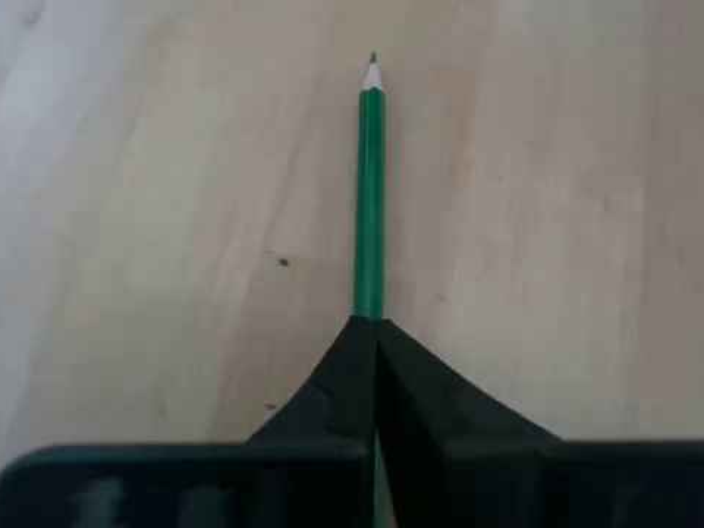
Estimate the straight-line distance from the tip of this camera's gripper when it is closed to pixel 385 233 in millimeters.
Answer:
27

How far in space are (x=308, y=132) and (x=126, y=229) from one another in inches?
2.08

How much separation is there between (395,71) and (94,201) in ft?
0.29

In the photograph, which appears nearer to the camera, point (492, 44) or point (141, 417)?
point (141, 417)

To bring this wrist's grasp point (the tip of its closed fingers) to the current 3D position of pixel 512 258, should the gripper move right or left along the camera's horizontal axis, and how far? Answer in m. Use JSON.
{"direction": "right", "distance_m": 0.032}

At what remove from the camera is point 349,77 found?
129 millimetres

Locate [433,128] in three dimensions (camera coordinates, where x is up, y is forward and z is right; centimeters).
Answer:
(3.5, 12.4, 2.1)

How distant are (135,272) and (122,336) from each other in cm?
1.6

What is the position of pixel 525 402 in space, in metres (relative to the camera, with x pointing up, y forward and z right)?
(-0.030, 0.104, 0.038)

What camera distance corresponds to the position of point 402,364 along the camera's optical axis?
0.265 ft

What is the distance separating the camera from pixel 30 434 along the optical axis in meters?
0.10

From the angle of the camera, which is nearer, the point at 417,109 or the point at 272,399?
the point at 272,399

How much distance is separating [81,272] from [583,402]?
12.1cm

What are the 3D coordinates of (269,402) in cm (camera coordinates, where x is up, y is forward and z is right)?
(-3.1, 10.5, -1.9)

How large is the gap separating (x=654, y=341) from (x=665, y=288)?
0.043ft

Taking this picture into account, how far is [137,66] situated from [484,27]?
0.10 m

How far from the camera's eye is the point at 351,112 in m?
0.13

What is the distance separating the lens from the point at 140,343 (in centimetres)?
10.9

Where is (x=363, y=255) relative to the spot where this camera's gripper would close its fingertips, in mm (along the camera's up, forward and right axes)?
(20, 1, -4)

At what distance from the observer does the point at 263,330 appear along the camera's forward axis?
0.11m

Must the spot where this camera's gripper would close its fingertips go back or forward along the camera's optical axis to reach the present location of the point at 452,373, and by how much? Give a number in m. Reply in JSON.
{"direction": "back", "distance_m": 0.032}

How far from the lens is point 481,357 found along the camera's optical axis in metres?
0.11

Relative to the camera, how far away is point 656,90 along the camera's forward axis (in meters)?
0.13

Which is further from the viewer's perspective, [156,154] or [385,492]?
[156,154]

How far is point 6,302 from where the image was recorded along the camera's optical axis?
0.368ft
